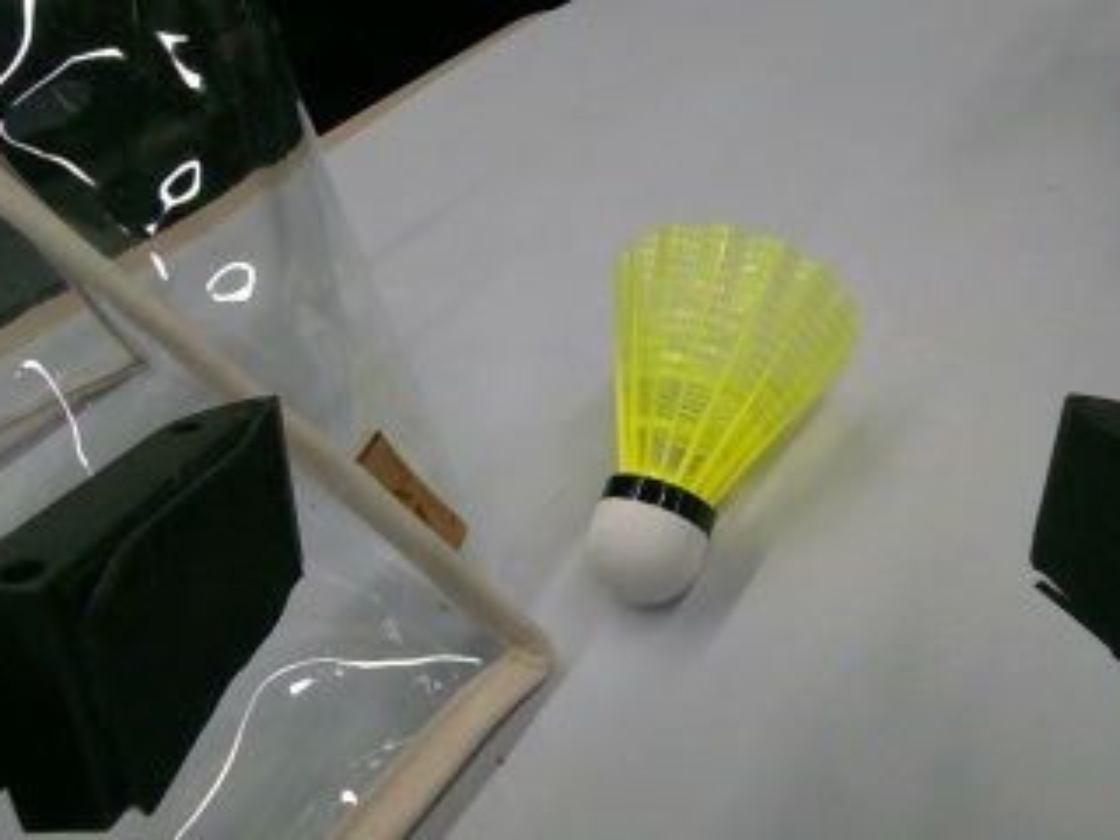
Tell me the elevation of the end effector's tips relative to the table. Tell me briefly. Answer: The fingertips are 2.5 inches off the table.
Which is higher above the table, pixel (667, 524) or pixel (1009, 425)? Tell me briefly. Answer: Of pixel (667, 524) and pixel (1009, 425), pixel (667, 524) is higher.
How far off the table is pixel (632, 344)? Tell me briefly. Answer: Relative to the table, the height of pixel (632, 344) is 1.6 inches.
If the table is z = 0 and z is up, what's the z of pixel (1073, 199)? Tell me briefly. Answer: Relative to the table, the height of pixel (1073, 199) is 0.0 inches.
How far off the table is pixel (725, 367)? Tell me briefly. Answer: Measured up from the table, pixel (725, 367) is at 1.5 inches.
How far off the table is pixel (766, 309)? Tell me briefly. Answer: Relative to the table, the height of pixel (766, 309) is 1.7 inches.
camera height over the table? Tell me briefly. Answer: The camera is 5.7 inches above the table.
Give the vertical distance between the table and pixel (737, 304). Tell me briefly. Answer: Relative to the table, the height of pixel (737, 304) is 1.8 inches.
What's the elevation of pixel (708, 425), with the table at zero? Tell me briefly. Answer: Measured up from the table, pixel (708, 425) is at 1.2 inches.
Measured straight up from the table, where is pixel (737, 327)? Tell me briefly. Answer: Pixel (737, 327) is 1.7 inches above the table.
